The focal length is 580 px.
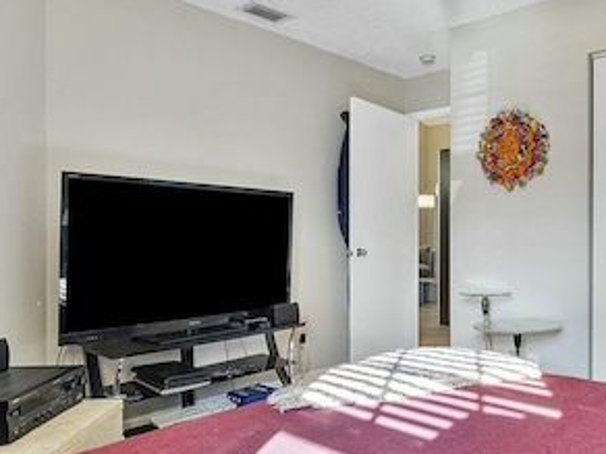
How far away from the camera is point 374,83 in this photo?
472 cm

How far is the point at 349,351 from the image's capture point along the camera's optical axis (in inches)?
158

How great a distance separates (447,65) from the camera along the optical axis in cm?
450

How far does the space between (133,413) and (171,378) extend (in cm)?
39

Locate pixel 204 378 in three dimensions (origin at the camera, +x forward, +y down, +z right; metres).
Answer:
(3.21, 0.80, -0.49)

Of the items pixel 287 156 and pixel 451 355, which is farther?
pixel 287 156

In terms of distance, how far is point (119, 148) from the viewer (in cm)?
341

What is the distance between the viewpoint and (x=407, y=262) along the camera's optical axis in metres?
4.46

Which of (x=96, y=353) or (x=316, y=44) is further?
(x=316, y=44)

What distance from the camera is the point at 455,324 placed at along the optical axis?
3.66 m

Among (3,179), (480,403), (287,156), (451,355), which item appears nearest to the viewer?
(480,403)

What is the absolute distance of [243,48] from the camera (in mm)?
3916

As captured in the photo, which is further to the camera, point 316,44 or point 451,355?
point 316,44

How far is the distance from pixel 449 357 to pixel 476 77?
2.21 meters

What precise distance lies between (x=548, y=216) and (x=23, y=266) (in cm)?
270

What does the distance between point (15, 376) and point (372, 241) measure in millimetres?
2401

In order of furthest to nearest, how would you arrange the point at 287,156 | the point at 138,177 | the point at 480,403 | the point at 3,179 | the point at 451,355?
the point at 287,156 > the point at 138,177 > the point at 3,179 > the point at 451,355 > the point at 480,403

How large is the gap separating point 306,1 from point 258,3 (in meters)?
0.29

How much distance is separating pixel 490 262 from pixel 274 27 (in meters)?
2.09

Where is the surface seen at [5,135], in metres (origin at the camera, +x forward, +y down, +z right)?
(2.85, -0.39, -1.24)

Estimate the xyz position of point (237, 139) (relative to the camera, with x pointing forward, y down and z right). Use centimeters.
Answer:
(387, -55, -38)

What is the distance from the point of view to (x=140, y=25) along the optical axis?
3480 mm

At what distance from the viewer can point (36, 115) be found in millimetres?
3099
